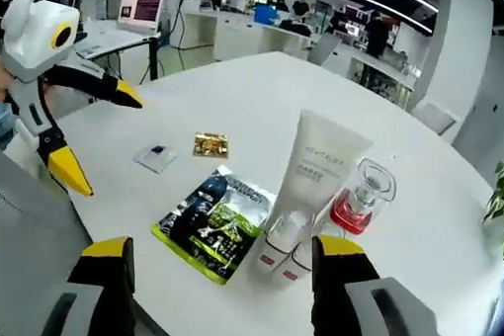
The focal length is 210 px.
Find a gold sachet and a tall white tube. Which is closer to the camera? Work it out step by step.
Gold sachet: at (208, 144), depth ≈ 39.8 cm
Tall white tube: at (315, 167), depth ≈ 15.5 cm
Depths: 15.5 < 39.8
Closer to the camera: tall white tube
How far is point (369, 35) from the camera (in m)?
2.642
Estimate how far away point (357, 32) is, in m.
3.363
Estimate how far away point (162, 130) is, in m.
0.420
